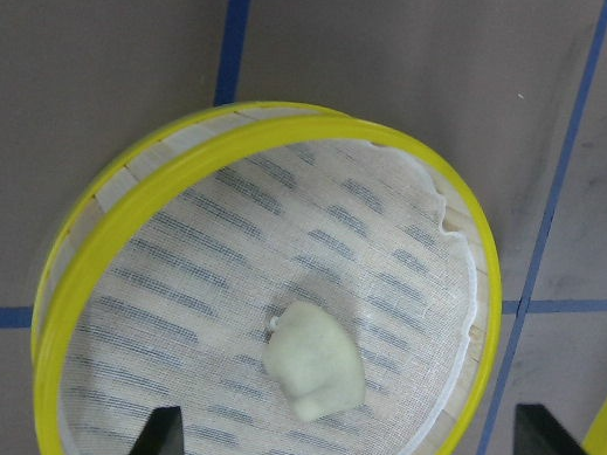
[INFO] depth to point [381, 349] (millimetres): 301
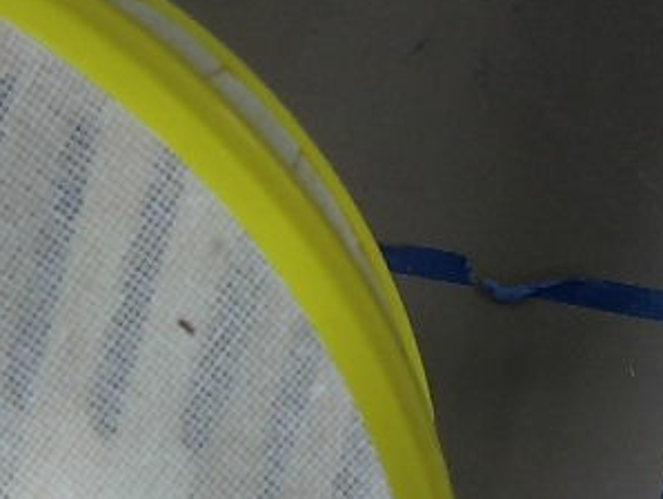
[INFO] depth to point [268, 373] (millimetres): 156
